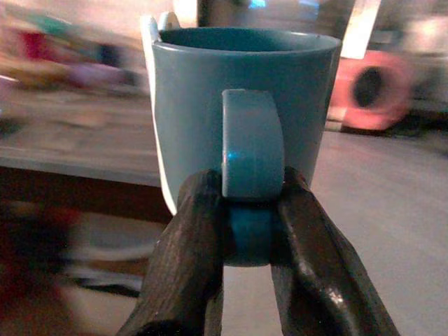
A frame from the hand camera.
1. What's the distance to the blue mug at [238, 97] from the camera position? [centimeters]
Approx. 8.5 centimeters.
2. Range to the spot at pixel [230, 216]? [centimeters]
Approx. 7.6 centimeters.
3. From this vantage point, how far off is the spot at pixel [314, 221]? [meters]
Approx. 0.067 meters.
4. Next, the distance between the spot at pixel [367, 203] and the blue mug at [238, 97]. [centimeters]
Approx. 33.1 centimeters.
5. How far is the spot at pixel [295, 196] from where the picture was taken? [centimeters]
Approx. 7.5 centimeters.
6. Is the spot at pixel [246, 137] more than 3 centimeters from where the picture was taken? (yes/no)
Yes.
